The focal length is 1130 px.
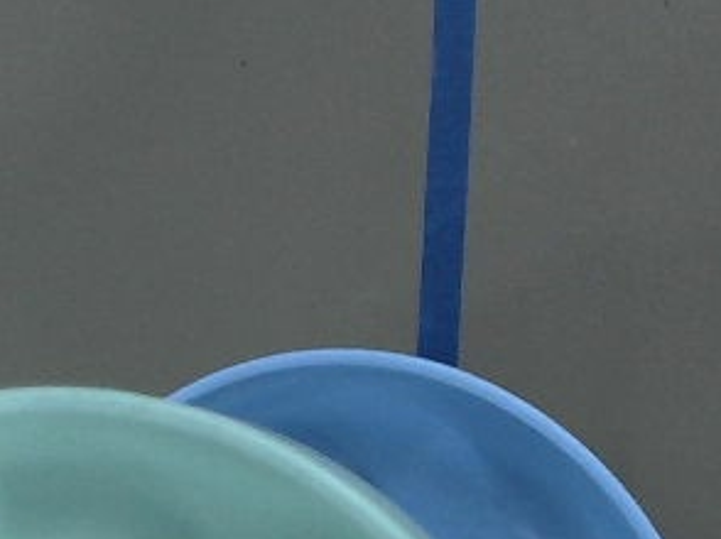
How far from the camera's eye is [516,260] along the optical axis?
25.9 cm

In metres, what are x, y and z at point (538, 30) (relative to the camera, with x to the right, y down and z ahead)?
(0.041, -0.055, 0.258)

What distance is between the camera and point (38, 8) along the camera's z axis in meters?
0.295

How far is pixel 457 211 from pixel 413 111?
0.086 feet

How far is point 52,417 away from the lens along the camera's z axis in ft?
0.605

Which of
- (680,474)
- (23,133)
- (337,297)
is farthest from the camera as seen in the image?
(23,133)

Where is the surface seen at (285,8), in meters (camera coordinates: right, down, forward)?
(-0.018, -0.063, 0.276)

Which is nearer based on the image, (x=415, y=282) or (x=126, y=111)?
(x=415, y=282)

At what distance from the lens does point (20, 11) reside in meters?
0.296

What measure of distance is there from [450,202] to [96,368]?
0.098 metres

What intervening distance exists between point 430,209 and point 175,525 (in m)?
0.102

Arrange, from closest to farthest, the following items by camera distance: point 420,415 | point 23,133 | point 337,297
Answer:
point 420,415 → point 337,297 → point 23,133

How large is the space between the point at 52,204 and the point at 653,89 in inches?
5.94

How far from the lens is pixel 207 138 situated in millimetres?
281

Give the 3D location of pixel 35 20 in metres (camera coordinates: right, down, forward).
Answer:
(-0.082, -0.063, 0.295)

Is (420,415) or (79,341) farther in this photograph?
(79,341)

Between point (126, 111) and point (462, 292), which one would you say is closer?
point (462, 292)

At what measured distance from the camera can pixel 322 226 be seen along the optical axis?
0.893ft

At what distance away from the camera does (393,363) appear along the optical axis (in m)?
0.209

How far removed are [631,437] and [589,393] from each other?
0.044 ft

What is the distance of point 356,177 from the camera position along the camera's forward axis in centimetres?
27.0

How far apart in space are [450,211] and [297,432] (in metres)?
0.063

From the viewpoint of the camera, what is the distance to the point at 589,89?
255mm
